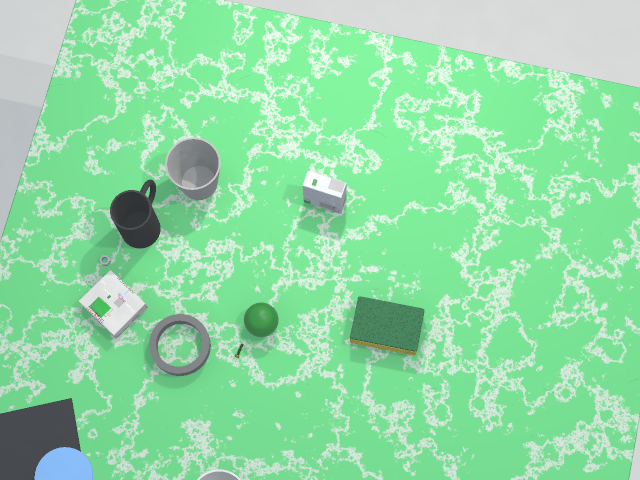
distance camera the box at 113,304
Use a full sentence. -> From where the picture was taken, the box at 113,304 is about 2.19 meters away.
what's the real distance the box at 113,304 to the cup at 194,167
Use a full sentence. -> Taking depth into account, the box at 113,304 and the cup at 194,167 are 0.28 meters apart.
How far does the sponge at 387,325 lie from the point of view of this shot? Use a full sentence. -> Relative to the camera, the sponge at 387,325 sits at a depth of 2.16 meters.
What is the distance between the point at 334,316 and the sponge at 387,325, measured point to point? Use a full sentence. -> Measured in 3D, the distance from the point at 334,316 to the sponge at 387,325 is 0.10 meters.
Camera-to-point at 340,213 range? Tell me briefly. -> The camera depth at the point at 340,213 is 2.25 meters.
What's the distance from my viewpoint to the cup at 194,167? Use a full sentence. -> The distance from the camera to the cup at 194,167 is 2.28 meters.
